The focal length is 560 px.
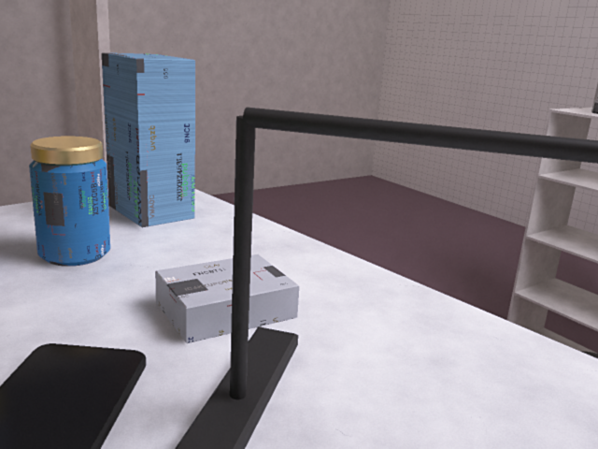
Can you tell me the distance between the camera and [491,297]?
7.706ft

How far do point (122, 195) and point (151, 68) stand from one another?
15.1 centimetres

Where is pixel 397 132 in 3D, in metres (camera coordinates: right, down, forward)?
(0.044, -0.041, 0.248)

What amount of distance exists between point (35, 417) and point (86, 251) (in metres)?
0.22

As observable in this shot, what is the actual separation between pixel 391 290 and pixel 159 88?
30.8 cm

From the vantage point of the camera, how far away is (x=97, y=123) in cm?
255.6

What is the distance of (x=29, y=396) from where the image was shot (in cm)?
31.2

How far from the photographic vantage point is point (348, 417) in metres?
0.32

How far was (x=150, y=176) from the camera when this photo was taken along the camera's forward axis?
59.3 centimetres

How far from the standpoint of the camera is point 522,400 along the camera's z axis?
0.35m

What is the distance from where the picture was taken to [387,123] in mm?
250

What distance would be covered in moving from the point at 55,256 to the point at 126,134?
0.17m

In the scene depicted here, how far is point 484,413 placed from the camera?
335 mm

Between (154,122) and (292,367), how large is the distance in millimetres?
323

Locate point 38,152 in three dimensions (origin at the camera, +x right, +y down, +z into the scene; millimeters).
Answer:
(-217, -60, 466)

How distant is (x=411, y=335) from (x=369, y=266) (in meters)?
0.13

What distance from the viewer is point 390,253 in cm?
275.8

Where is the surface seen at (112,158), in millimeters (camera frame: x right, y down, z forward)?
(-212, -75, 635)
